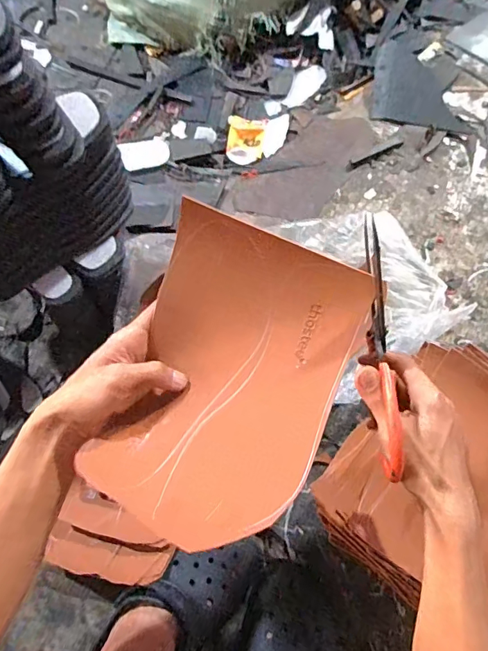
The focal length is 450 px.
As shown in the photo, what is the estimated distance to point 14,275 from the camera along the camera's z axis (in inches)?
23.68

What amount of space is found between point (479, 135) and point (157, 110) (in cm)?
59.9

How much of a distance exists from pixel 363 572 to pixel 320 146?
70.0cm

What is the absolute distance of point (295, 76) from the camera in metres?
0.928

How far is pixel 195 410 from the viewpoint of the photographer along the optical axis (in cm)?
38.2

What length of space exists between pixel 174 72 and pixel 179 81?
0.023m

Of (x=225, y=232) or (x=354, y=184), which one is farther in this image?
(x=354, y=184)

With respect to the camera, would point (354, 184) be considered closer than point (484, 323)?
No

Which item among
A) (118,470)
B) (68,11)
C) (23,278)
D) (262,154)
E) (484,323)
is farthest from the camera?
(68,11)

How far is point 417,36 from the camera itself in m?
0.877

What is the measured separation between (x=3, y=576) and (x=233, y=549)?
0.901 feet

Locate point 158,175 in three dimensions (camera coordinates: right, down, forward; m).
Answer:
(-0.156, -0.274, 0.868)

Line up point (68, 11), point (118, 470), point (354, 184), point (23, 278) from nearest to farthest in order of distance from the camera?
point (118, 470), point (23, 278), point (354, 184), point (68, 11)

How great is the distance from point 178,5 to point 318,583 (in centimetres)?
101.0

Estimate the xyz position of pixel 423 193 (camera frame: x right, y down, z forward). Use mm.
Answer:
(308, -225, 777)

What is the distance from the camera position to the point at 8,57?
401mm

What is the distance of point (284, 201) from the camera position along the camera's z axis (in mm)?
800

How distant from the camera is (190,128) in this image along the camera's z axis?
0.906 m

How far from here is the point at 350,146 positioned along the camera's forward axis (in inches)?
31.93

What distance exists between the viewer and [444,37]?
2.895 ft

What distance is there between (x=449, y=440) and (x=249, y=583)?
377mm

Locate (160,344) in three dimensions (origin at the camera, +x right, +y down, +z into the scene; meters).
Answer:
(-0.072, 0.018, 0.401)

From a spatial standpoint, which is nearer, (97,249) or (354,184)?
(97,249)
